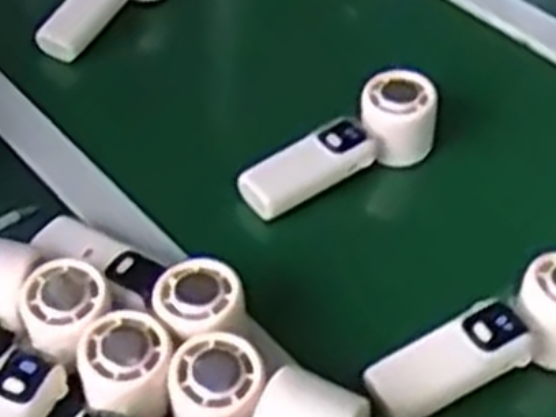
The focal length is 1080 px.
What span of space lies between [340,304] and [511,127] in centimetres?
21.4

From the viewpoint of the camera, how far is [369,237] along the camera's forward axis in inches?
35.56

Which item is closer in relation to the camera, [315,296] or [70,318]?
[70,318]

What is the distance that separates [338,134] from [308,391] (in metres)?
0.247

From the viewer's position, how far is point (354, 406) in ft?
2.114

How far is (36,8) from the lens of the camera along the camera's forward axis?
103.7 centimetres

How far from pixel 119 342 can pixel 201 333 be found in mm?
51

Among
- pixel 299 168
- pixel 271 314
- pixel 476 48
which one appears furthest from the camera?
pixel 476 48

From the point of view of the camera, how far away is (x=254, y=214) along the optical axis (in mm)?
837

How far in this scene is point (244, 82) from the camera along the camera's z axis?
117.4 centimetres

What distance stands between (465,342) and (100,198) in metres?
0.616

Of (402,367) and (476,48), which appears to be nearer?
(402,367)

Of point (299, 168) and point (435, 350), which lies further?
point (299, 168)

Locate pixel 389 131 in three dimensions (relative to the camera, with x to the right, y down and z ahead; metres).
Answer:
(0.085, -0.059, 0.836)

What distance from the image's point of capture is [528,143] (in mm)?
950

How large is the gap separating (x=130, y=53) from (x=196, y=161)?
0.603ft

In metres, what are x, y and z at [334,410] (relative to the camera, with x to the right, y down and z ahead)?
(0.032, 0.116, 0.640)

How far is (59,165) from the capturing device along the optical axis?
1.151 metres

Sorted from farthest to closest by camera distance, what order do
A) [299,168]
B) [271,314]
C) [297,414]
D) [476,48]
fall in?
[476,48] > [271,314] > [299,168] > [297,414]

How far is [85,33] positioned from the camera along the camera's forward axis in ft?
3.120

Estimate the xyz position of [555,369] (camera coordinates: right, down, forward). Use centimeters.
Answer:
(17.6, 10.2, 72.1)

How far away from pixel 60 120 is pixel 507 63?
15.99 inches

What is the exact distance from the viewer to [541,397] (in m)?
0.744
